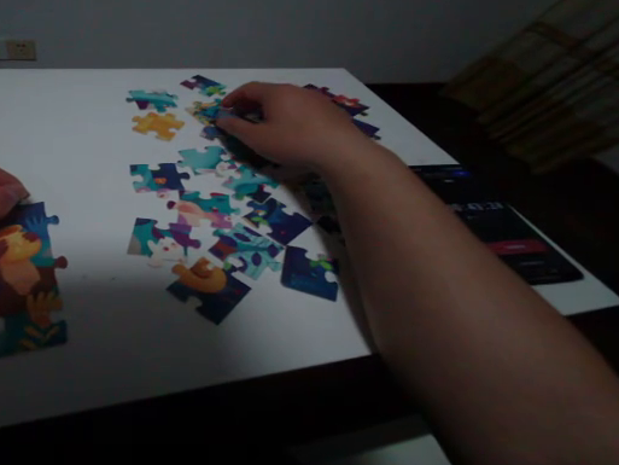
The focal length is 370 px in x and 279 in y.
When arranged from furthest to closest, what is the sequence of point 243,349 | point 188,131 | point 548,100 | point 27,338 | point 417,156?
point 548,100 > point 417,156 > point 188,131 > point 243,349 > point 27,338

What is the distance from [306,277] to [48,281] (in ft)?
0.63

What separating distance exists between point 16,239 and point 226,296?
16.4 centimetres

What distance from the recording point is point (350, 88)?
540mm

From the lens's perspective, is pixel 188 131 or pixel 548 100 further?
pixel 548 100

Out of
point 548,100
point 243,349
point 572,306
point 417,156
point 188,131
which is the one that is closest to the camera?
point 243,349

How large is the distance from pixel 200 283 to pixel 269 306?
5.2 cm

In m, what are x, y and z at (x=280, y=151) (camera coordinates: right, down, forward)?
(-0.021, -0.088, 0.323)

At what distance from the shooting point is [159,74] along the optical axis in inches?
16.40

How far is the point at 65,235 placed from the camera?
0.25 m

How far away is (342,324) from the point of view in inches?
12.39

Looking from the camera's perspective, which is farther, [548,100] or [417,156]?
[548,100]

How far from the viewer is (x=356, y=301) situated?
0.32 metres

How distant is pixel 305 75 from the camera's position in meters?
0.53

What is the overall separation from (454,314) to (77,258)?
0.23m

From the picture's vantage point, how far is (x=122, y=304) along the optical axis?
0.24m

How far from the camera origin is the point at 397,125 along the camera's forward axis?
1.682 feet

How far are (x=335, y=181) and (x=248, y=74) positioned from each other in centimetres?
32.4

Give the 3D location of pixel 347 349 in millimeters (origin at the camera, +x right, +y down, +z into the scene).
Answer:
(18, 101, 306)

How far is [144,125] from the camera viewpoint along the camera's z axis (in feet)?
1.14

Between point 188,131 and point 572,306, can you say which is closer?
point 188,131

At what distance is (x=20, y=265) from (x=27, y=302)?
3.5 centimetres

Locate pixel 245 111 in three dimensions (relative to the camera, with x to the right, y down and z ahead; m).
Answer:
(-0.055, -0.157, 0.365)
